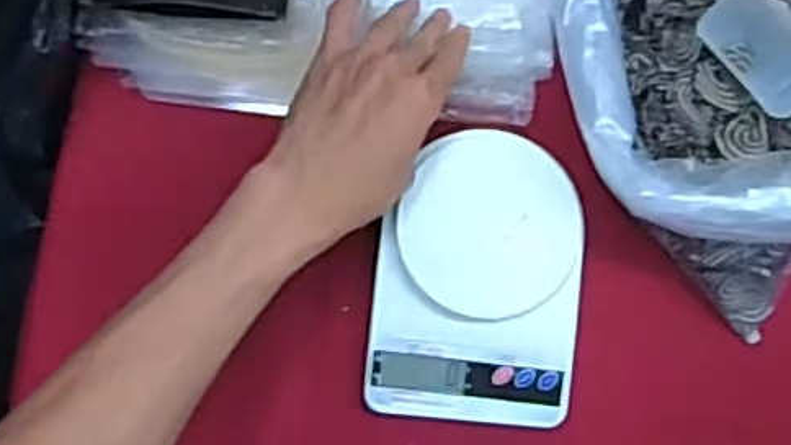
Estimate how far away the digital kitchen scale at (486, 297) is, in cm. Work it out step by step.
Endpoints: (473, 128), (473, 424)
Real size: about 18.6 cm
Apparent size = 424 - 128 = 296 px
Focal length: about 970 px
Distance from the camera = focal length * real size / apparent size = 970 * 18.6 / 296 = 61.0 cm
